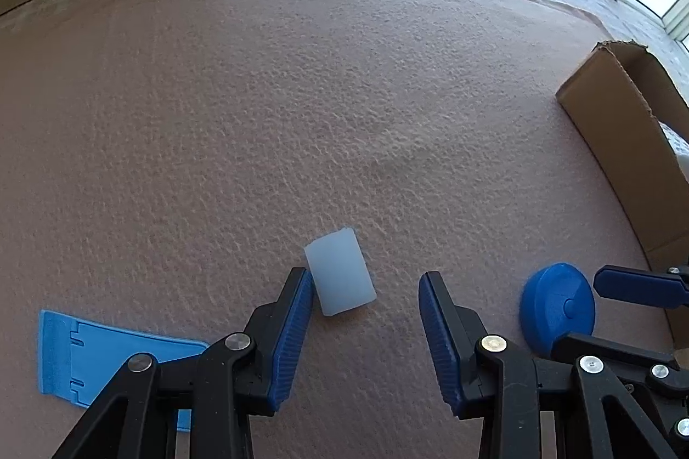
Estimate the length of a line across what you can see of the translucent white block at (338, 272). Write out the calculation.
Physical size ≈ 3.0 cm
Endpoints: (325, 235), (351, 309)
Size in the image = √((351 - 325)² + (309 - 235)²) = 78 px
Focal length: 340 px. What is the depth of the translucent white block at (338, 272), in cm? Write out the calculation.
Distance = focal length × physical size / size in the image = 340 × 3.0 / 78 = 13.1 cm
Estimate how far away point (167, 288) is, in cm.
11.1
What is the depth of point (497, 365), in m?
0.070
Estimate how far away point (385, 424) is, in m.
0.110
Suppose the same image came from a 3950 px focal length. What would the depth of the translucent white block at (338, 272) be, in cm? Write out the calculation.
Distance = focal length × physical size / size in the image = 3950 × 3.0 / 78 = 151.9 cm
